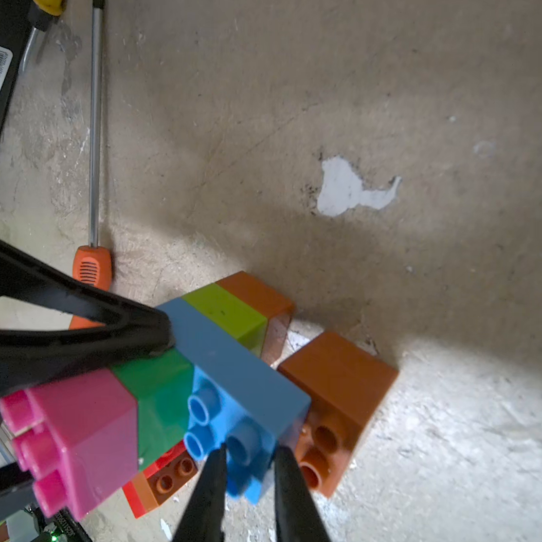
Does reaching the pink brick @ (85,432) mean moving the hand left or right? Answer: Left.
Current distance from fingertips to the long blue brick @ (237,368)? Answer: About 2.6 centimetres.
